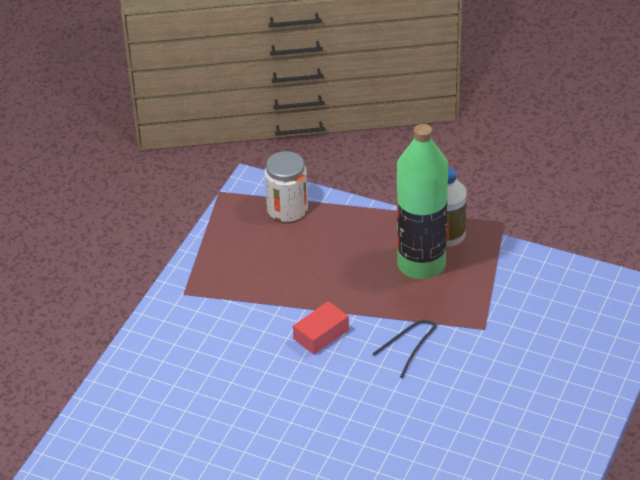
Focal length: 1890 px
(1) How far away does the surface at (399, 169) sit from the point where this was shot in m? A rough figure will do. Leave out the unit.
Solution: 3.3
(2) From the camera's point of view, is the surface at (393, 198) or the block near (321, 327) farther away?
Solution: surface at (393, 198)
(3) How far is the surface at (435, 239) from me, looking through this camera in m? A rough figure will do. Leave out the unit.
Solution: 3.3
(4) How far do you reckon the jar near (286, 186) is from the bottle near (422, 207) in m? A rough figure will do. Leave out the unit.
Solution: 0.3
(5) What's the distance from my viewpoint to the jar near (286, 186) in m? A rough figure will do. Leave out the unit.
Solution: 3.5
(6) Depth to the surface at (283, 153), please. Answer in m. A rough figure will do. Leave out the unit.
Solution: 3.5
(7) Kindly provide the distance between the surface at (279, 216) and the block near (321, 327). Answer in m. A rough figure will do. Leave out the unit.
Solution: 0.3
